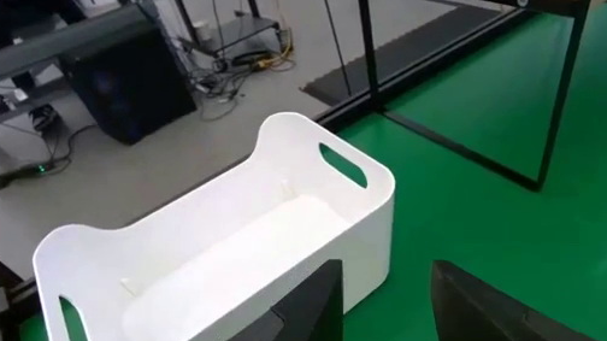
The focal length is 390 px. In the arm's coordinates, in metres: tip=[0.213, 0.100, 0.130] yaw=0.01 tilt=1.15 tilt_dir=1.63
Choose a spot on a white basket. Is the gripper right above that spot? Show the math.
White basket: at (223, 262)
Spot straight below the gripper: below the picture
Gap right in the picture ≈ -0.127 m
Gap up in the picture ≈ 0.126 m
Picture right, in the arm's axes = (cos(yaw), sin(yaw)) = (cos(0.01), sin(0.01)) = (1.000, 0.010)
Picture up, in the arm's axes = (-sin(yaw), cos(yaw)) = (-0.010, 1.000)
Move = gap right × picture right + gap up × picture up = -0.127 × (1.000, 0.010) + 0.126 × (-0.010, 1.000) = (-0.128, 0.125) m
Goal = tip + move = (0.213, 0.100) + (-0.128, 0.125) = (0.085, 0.225) m
Distance to move = √((-0.128)² + 0.125²) = 0.179 m
Lined up (within 0.02 m)? 0.179 ≥ 0.02, so no
